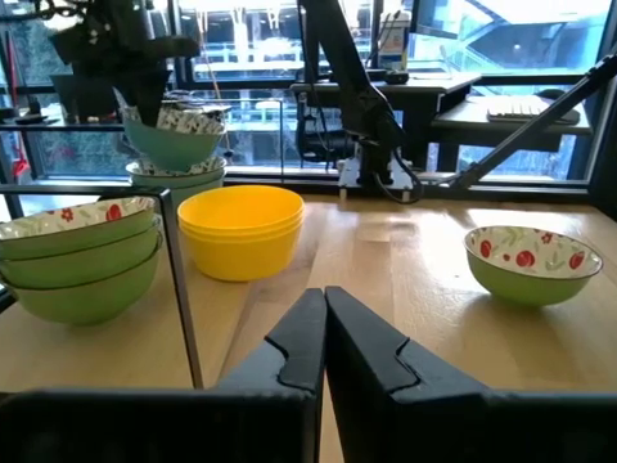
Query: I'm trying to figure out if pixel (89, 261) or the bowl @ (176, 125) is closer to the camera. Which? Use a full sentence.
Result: In this photo, of pixel (89, 261) and the bowl @ (176, 125), the one closer to the camera is pixel (89, 261).
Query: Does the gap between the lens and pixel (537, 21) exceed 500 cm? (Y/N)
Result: N
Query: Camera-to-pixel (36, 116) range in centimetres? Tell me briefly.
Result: The camera depth at pixel (36, 116) is 212.2 cm.
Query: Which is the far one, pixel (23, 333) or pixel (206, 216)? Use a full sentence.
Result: Of pixel (23, 333) and pixel (206, 216), the one farther from the camera is pixel (206, 216).
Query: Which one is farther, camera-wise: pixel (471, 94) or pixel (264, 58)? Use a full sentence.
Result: Of the pair pixel (471, 94) and pixel (264, 58), the one farther out is pixel (264, 58).
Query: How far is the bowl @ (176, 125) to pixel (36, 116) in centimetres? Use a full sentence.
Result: A straight line from the bowl @ (176, 125) to pixel (36, 116) would be 212.5 cm long.
